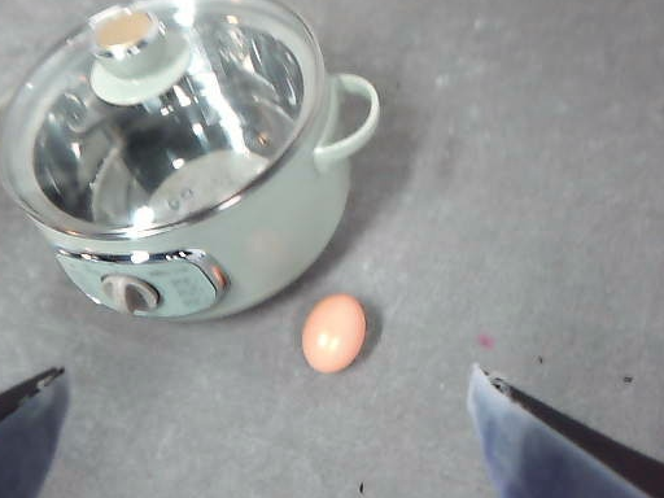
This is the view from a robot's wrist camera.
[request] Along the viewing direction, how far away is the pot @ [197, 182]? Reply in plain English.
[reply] Looking through the camera, the pot @ [197, 182] is about 20.1 inches away.
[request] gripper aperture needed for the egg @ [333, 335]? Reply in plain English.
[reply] The egg @ [333, 335] has a width of 1.7 inches.
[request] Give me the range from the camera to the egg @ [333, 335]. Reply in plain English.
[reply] The egg @ [333, 335] lies at roughly 15.7 inches from the camera.
